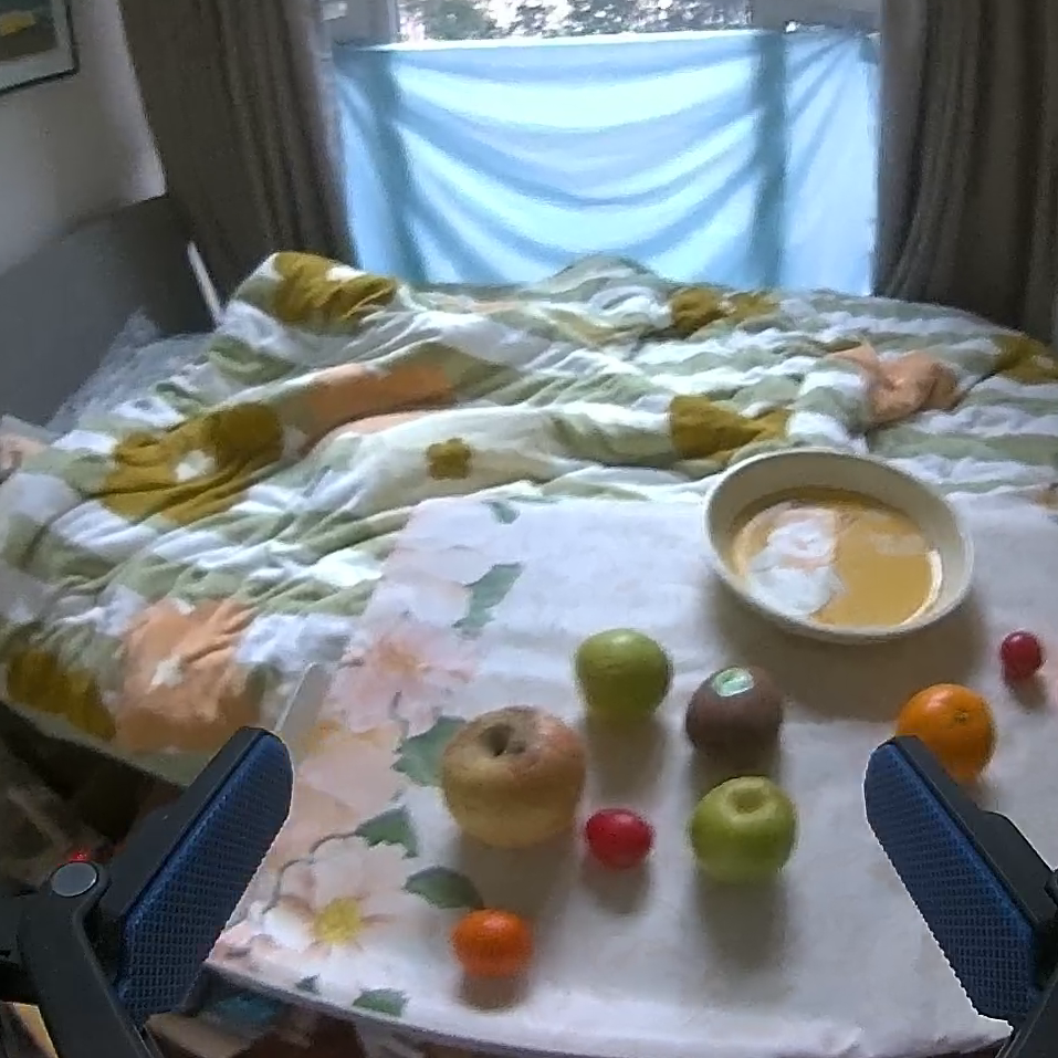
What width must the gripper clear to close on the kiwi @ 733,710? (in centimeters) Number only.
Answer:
5.2
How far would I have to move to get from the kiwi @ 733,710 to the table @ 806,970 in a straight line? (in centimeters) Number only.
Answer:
13.9
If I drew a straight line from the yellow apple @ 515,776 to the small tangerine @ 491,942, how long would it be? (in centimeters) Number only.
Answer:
7.8
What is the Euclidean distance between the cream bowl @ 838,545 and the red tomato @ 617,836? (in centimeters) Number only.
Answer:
27.8
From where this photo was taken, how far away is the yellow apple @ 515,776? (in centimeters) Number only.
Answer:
29.4
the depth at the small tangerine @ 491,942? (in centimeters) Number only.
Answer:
26.0
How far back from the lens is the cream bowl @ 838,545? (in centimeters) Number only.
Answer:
47.5
